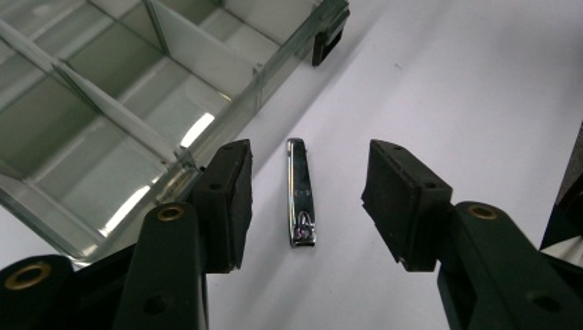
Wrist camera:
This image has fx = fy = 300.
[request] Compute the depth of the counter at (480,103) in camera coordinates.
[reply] It's about 19.2 centimetres away.
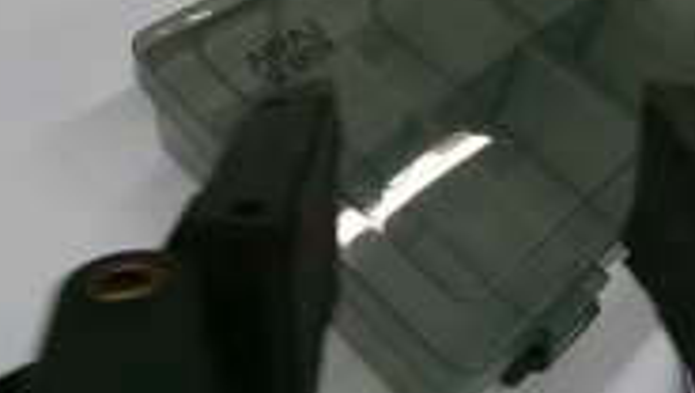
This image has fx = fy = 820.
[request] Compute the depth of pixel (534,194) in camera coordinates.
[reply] It's about 27.4 centimetres away.
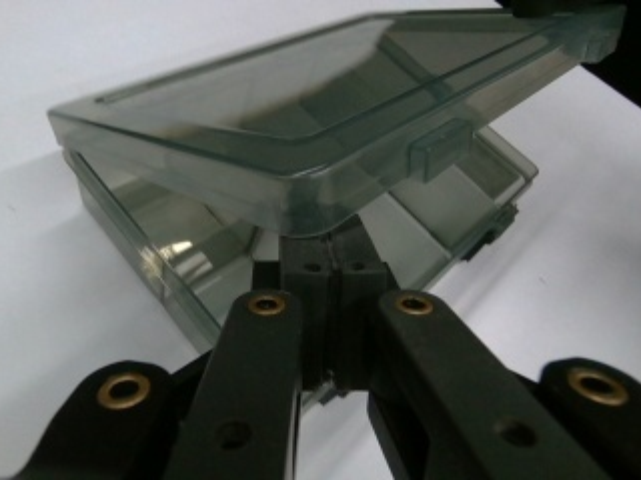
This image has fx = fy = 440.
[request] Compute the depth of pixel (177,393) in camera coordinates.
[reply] It's about 6.5 centimetres away.
